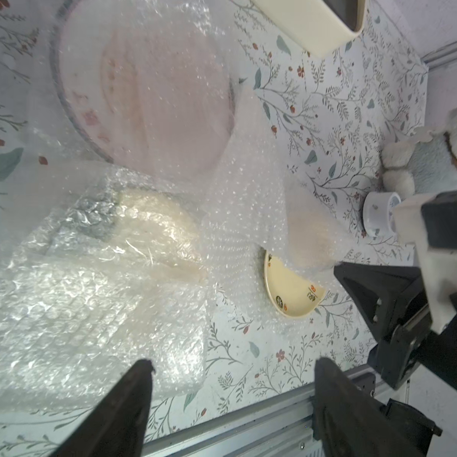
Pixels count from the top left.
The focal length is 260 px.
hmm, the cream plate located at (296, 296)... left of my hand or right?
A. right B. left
A

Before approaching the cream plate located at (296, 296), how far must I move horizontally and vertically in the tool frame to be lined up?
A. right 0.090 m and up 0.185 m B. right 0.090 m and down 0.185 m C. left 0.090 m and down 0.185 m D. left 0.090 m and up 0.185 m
B

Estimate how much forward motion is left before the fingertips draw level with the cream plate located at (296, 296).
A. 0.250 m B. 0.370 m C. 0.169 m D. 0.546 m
A

